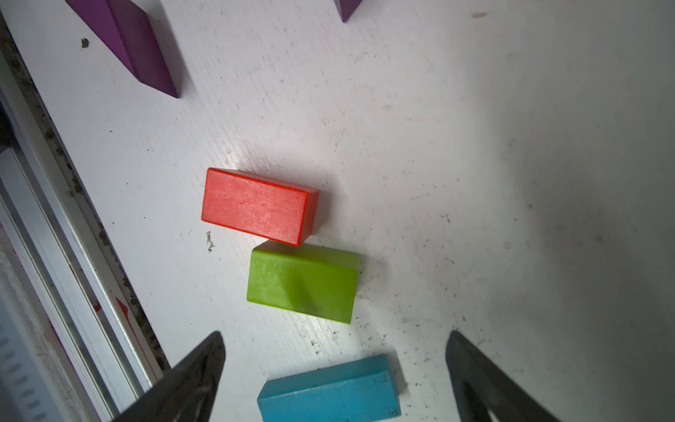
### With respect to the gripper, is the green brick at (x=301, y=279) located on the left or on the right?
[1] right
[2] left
2

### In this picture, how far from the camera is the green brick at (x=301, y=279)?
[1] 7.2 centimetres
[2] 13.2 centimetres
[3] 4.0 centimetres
2

